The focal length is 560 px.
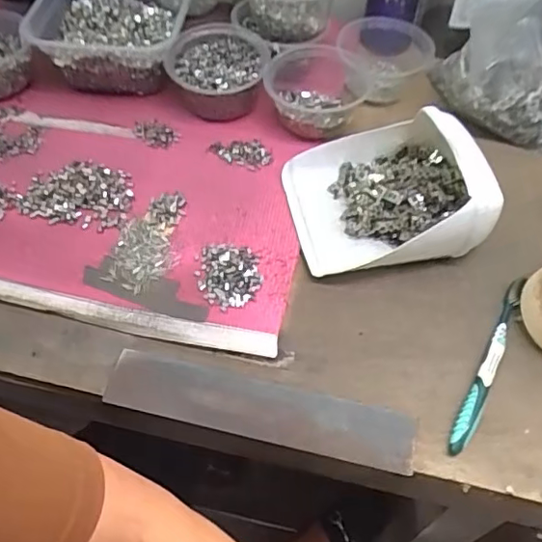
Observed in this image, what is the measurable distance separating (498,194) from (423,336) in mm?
138

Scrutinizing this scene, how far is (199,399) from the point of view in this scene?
45.7 cm

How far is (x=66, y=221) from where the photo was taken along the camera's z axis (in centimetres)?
55.0

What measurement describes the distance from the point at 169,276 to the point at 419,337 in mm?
230

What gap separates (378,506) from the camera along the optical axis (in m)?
0.86

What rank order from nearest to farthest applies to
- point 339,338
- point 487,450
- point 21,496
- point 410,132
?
point 21,496, point 487,450, point 339,338, point 410,132

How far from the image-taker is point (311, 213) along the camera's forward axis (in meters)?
0.55

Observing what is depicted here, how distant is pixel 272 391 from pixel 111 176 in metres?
0.28

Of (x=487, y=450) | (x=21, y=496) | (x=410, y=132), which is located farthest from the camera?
(x=410, y=132)

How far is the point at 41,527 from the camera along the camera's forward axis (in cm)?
28.2

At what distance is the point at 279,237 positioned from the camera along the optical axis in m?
0.54

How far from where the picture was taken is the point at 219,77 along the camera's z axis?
589mm

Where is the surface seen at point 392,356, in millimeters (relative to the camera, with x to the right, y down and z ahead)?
(105, 74, 487)

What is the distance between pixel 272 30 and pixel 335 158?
0.19 m

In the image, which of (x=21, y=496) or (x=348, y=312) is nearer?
(x=21, y=496)

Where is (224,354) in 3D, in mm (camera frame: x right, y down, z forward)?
(-40, 71, 480)

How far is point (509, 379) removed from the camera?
469mm

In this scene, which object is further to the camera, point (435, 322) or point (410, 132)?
point (410, 132)

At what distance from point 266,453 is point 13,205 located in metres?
0.35

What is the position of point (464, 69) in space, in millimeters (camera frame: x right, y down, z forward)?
(218, -226, 635)

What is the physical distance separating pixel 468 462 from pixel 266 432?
15.8cm

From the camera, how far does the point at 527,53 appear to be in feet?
2.03

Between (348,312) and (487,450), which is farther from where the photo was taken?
(348,312)
